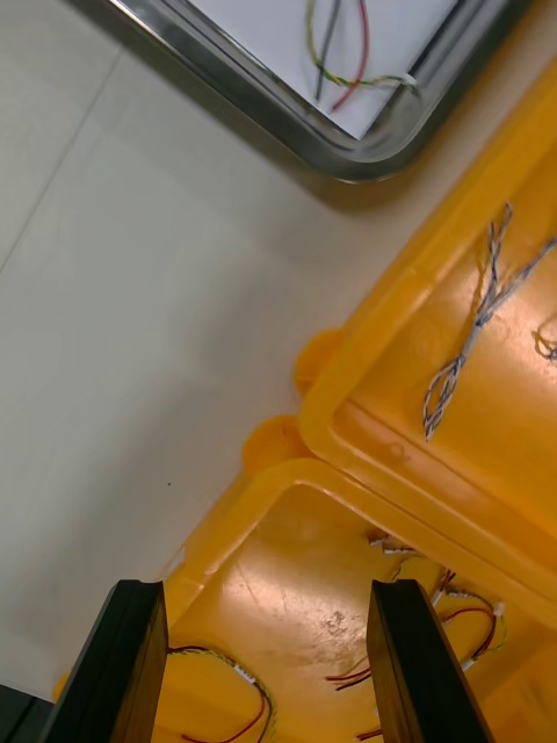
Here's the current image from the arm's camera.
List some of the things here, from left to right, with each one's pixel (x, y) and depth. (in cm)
yellow green twisted wire: [270, 730], 37.2 cm
white paper sheet: [273, 31], 21.4 cm
orange plastic bin: [276, 578], 32.1 cm
red black wire: [332, 21], 21.4 cm
red black wire: [357, 80], 22.4 cm
red black wire: [363, 736], 38.6 cm
red black wire: [449, 575], 33.1 cm
metal tray: [472, 30], 21.3 cm
orange plastic bin: [485, 481], 31.0 cm
red black wire: [486, 642], 36.0 cm
blue white twisted cable: [496, 296], 26.3 cm

